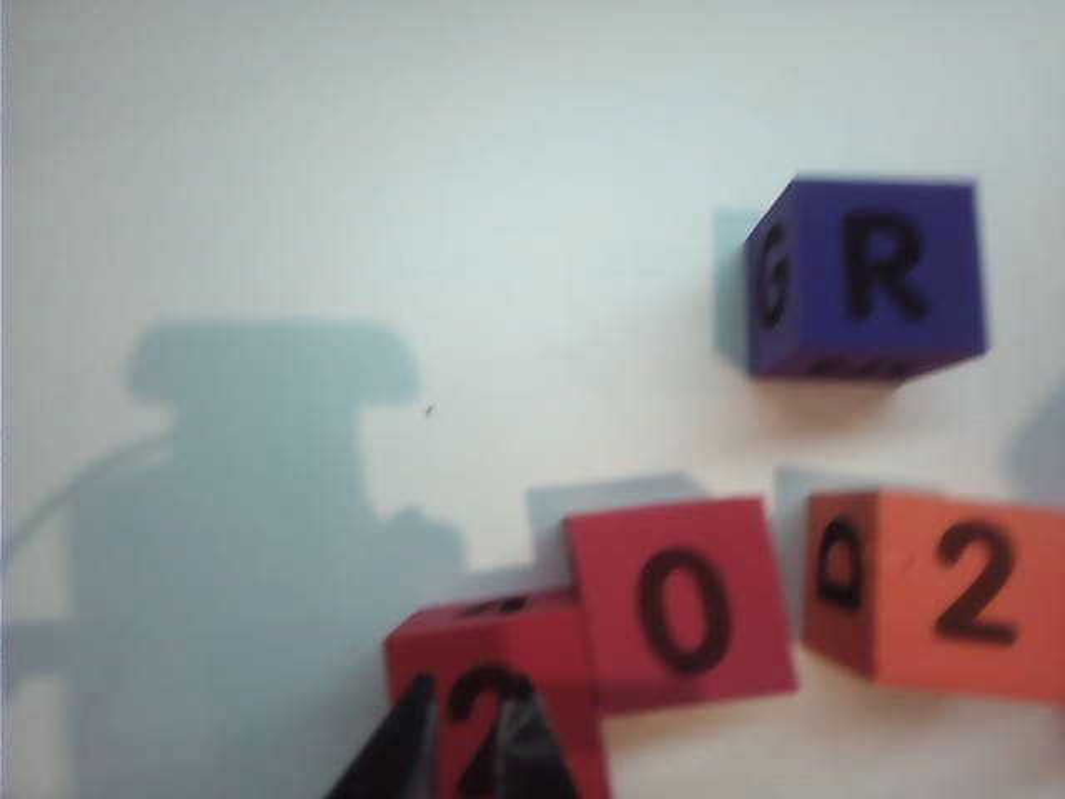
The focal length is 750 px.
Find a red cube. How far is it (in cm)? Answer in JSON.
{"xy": [683, 600], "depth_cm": 19.0}
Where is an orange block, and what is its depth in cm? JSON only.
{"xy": [937, 591], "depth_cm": 19.1}
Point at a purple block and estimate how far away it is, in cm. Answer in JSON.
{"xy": [862, 267], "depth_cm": 20.4}
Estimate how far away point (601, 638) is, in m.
0.188
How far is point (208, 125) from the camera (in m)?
0.260
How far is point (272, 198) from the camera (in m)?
0.257
